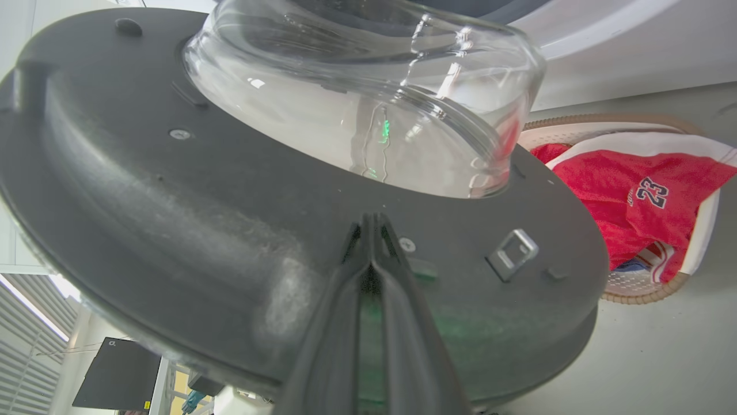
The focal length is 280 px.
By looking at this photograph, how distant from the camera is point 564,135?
0.45 metres

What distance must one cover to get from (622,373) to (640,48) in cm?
48.6

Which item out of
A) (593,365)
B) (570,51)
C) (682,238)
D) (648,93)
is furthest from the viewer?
(593,365)

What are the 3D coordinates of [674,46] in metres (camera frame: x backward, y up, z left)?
(-0.290, 0.174, -0.338)

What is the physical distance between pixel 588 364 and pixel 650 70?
0.48 meters

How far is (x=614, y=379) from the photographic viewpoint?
1.485ft

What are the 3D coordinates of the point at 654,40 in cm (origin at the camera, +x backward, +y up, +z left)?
(-28.6, 17.6, -31.0)

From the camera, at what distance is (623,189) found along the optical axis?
1.197ft

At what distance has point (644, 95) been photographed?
16.84 inches

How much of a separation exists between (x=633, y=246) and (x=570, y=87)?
0.25 meters

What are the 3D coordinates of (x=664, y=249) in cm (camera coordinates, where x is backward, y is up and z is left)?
(-32.5, -5.3, -35.8)

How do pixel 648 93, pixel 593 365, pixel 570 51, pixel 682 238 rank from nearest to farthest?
pixel 682 238 → pixel 570 51 → pixel 648 93 → pixel 593 365

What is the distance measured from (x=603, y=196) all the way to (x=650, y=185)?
0.07 metres

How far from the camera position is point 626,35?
0.937ft

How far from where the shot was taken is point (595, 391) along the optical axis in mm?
474

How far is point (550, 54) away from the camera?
354mm

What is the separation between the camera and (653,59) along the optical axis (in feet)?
1.05

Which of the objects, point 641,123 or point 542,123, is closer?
point 641,123

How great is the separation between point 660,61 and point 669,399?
0.47 metres

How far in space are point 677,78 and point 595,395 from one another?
0.51 meters

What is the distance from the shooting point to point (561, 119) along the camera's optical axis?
431 mm

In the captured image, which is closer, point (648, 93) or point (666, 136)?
point (666, 136)

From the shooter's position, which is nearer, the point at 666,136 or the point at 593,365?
the point at 666,136
